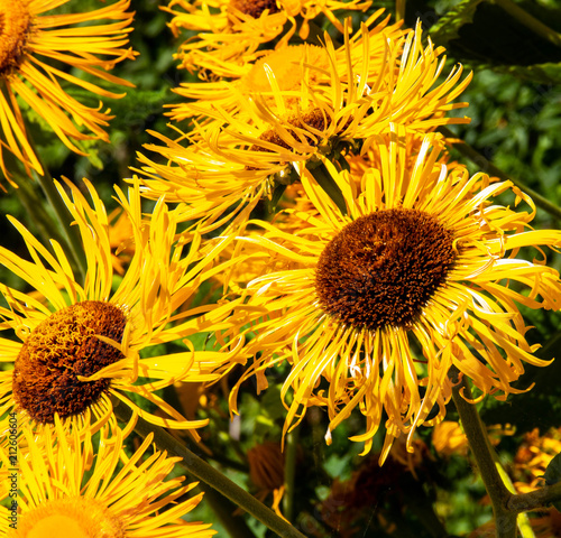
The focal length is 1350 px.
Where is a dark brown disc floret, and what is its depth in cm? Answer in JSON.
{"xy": [384, 268], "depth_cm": 33.4}
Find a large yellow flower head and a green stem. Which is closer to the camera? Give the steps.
Large yellow flower head: pixel (303, 122), depth ~ 34.8 cm
Green stem: pixel (64, 222), depth ~ 40.6 cm
Comparison: 34.8 < 40.6
Closer to the camera: large yellow flower head
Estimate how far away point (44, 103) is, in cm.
40.8
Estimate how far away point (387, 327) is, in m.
0.34
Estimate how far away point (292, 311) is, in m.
0.35
